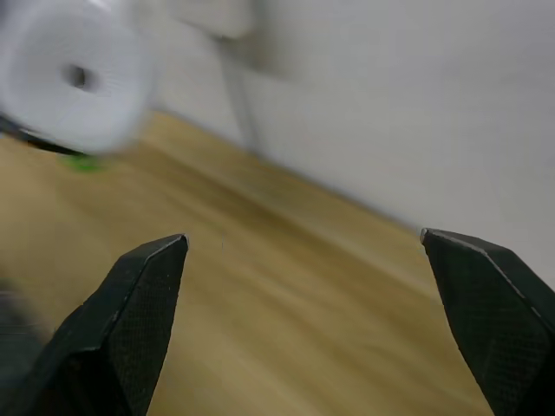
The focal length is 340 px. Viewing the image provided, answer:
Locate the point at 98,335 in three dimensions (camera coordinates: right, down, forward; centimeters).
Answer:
(-3.0, 2.1, 5.6)

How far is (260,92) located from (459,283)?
0.32 m

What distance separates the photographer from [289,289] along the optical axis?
0.32 metres

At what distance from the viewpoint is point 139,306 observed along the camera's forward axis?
0.07 meters

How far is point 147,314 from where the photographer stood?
70 millimetres

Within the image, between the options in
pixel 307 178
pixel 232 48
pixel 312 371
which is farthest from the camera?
pixel 307 178

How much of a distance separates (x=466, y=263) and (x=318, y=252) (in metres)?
0.26

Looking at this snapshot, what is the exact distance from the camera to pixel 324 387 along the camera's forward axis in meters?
0.27

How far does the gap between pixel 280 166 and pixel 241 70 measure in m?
0.12

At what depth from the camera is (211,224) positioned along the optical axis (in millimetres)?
383

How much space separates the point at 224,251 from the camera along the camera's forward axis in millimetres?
359

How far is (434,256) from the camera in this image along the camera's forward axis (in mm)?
95

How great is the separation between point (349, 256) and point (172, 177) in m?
0.24

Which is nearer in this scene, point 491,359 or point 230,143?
point 491,359

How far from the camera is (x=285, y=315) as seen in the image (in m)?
0.30

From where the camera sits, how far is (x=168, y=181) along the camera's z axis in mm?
427

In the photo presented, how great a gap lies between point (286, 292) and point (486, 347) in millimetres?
252

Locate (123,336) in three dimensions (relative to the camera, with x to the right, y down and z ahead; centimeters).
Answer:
(-2.8, 2.3, 6.0)

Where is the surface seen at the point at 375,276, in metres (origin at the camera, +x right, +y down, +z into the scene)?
(0.088, 0.062, 0.305)

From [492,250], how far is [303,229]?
0.918 ft

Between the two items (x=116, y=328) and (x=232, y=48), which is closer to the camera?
(x=116, y=328)

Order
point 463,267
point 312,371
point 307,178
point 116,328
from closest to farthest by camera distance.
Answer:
point 116,328, point 463,267, point 312,371, point 307,178

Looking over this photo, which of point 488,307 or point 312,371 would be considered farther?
point 312,371
